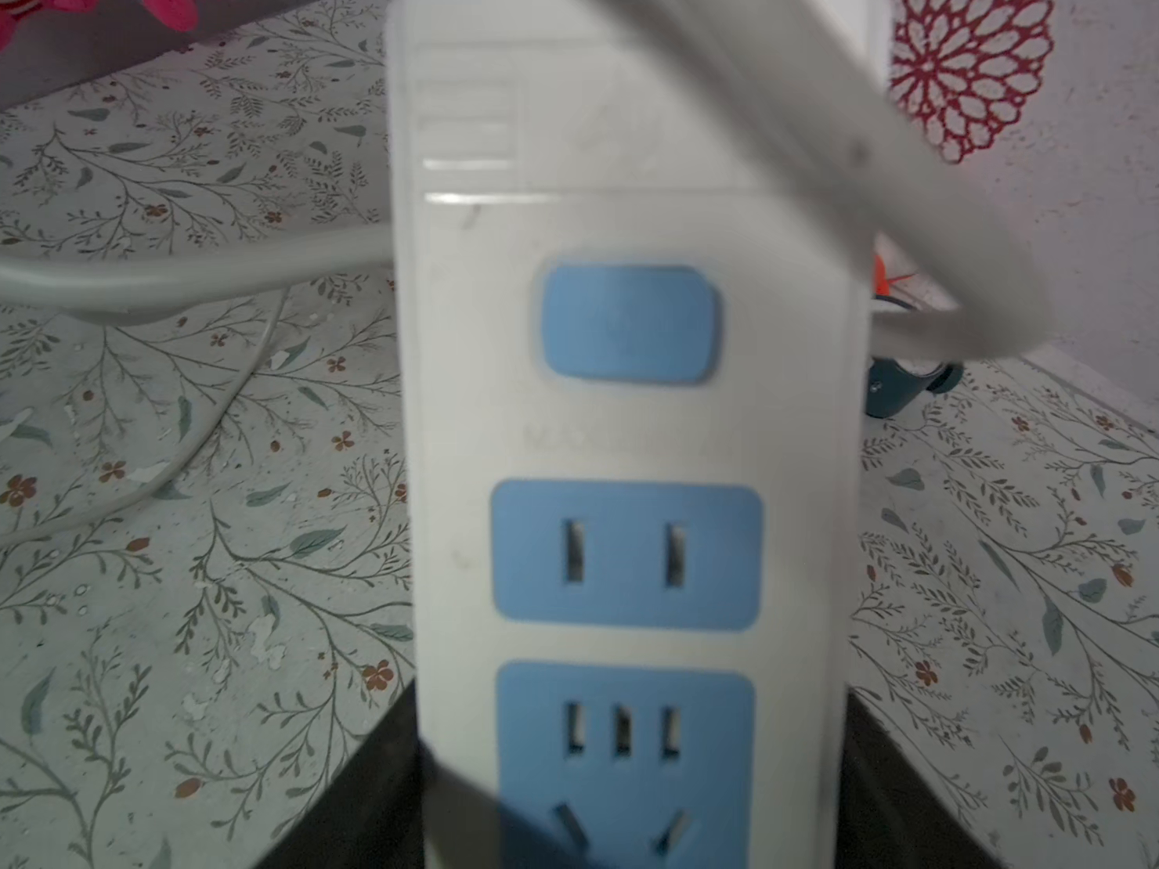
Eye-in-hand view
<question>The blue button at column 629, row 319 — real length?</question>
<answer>Approx. 20 mm</answer>
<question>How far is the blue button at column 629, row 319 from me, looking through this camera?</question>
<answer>Approx. 59 mm</answer>
